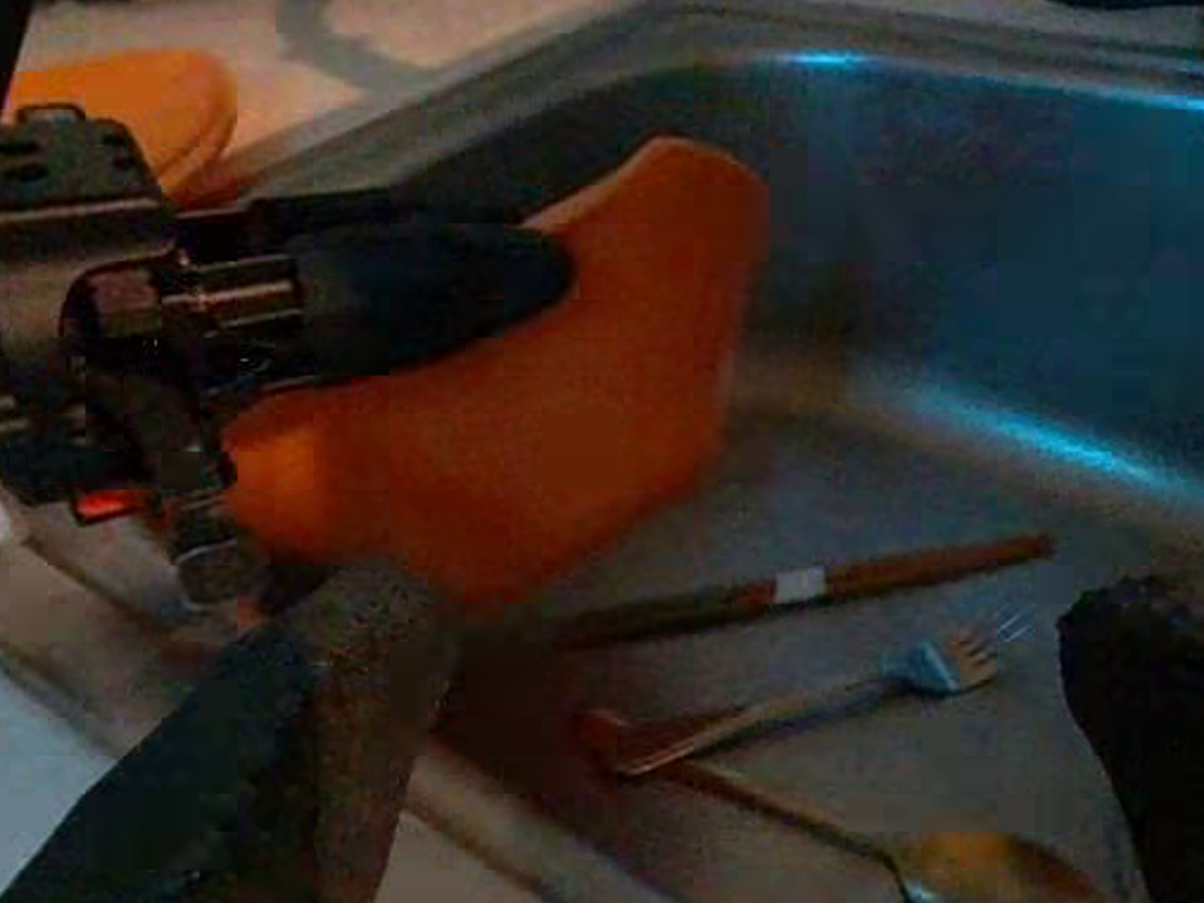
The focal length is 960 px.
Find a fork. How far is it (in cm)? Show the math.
Pixel: (960, 664)
Opposite edges: (592, 748), (995, 658)
Size in pixels = √((995 - 592)² + (748 - 658)²) = 413 px
True size ≈ 16.6 cm
Distance = focal length · true size / size in pixels = 960 · 16.6 / 413 = 38.6 cm
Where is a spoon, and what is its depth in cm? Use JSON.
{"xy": [1003, 889], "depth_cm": 31.8}
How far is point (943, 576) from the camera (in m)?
0.417
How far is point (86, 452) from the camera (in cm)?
16.7
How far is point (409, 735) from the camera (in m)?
0.089
